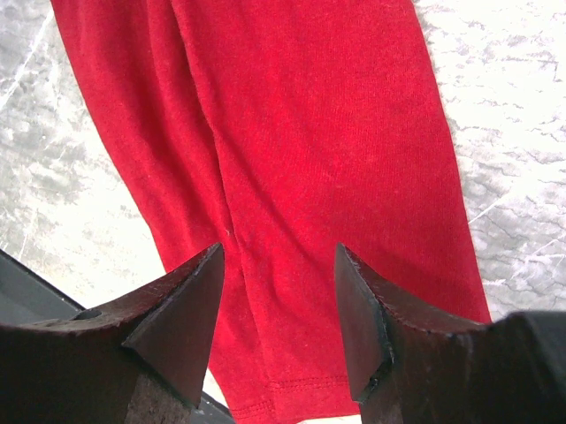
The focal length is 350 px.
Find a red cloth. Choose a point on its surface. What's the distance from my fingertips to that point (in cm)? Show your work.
Where the fingertips would meet: pixel (277, 253), depth ≈ 14.9 cm
Red cloth: pixel (274, 128), depth ≈ 20.5 cm
Ahead = object depth - fingertip depth = 20.5 - 14.9 = 5.6 cm
Right of the fingertips ≈ -0.4 cm
Down from the fingertips ≈ -6.6 cm
Straight-line distance = sqrt(ahead^2 + right^2 + down^2) = sqrt(5.6^2 + (-0.4)^2 + (-6.6)^2) = 8.7 cm
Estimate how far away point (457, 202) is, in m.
0.19
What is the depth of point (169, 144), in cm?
21.9
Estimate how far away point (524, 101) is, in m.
0.18
